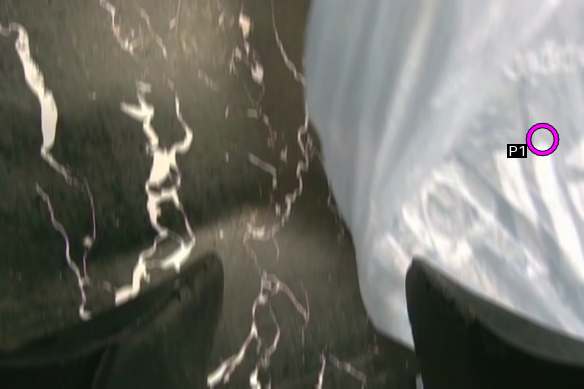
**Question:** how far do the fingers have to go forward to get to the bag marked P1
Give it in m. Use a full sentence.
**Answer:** The remaining forward travel before the fingers are even with the bag marked P1 is 0.071 m.

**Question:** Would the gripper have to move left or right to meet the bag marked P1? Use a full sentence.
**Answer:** In the photo, the bag marked P1 is found to the right of the gripper.

